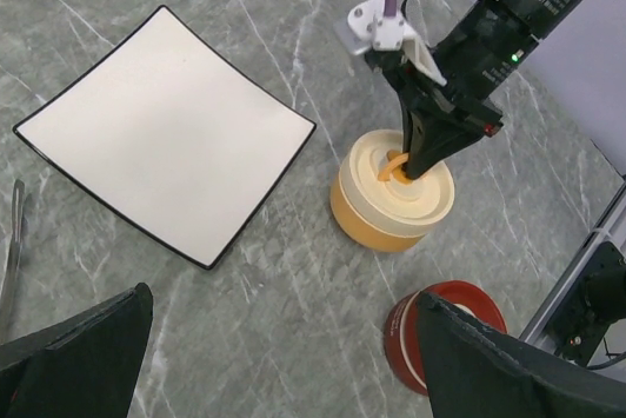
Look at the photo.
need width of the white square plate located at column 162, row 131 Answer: Around 21.3 centimeters.
